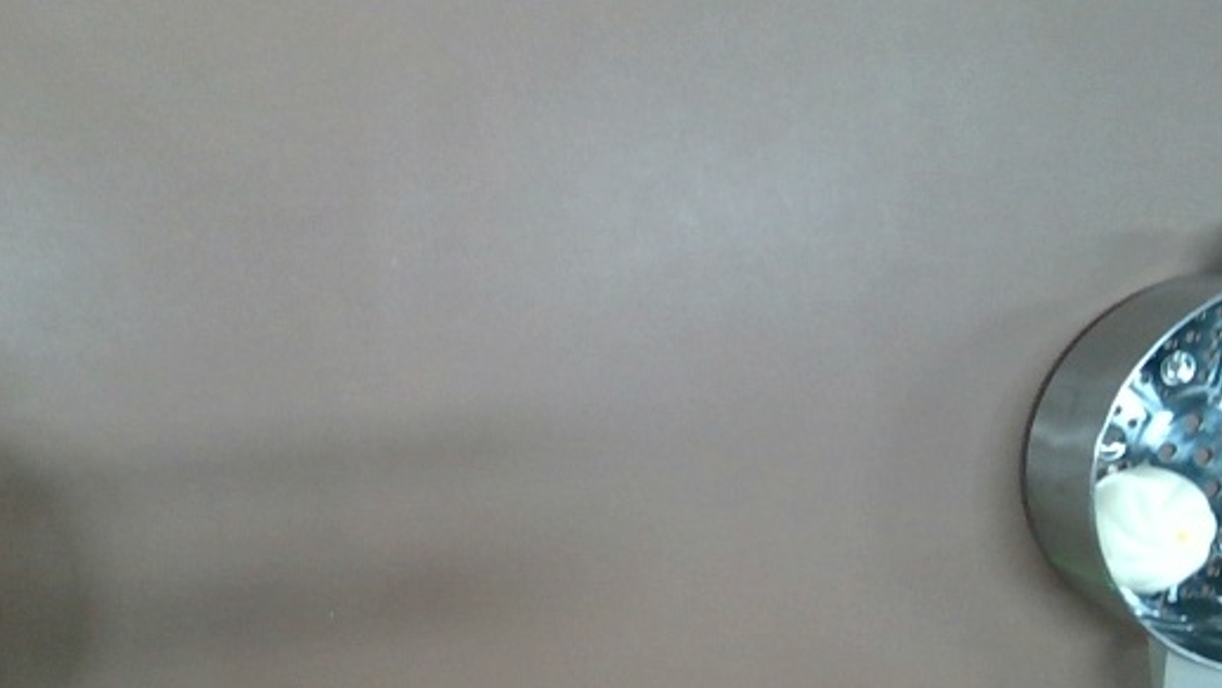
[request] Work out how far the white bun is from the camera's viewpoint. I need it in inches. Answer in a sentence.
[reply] In camera coordinates, the white bun has a depth of 22.0 inches.
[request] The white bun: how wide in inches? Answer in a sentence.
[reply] Measured across, the white bun comes to 2.8 inches.
